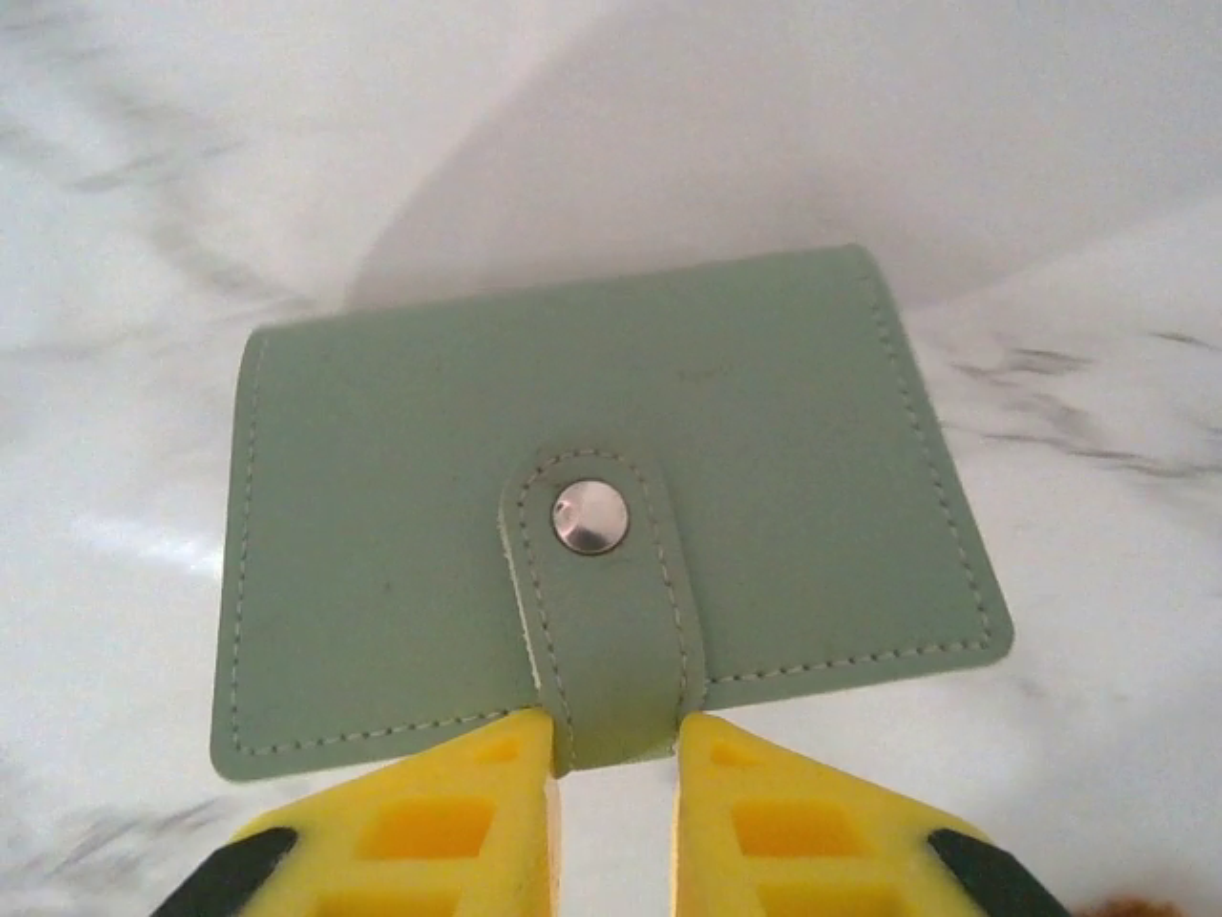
What is the real-world size of the wallet at its longest, in mm? A rough figure will do.
104mm
